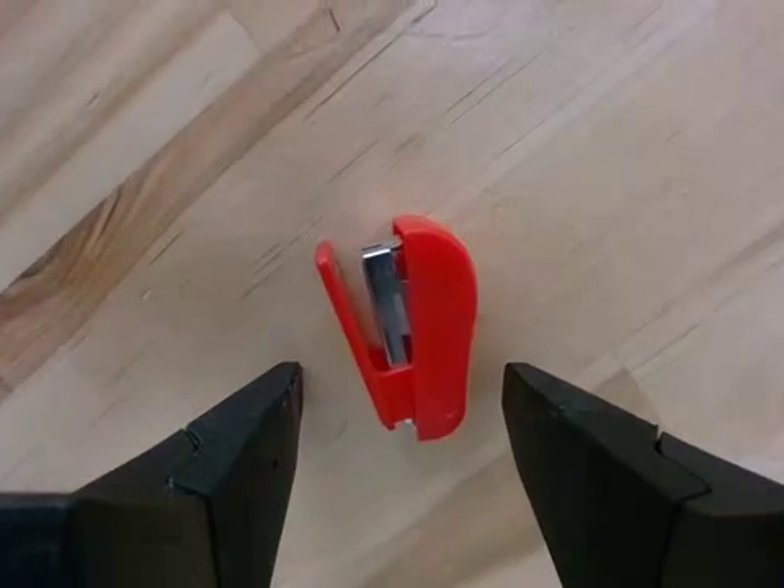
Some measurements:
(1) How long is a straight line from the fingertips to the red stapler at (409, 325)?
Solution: About 2.3 centimetres.
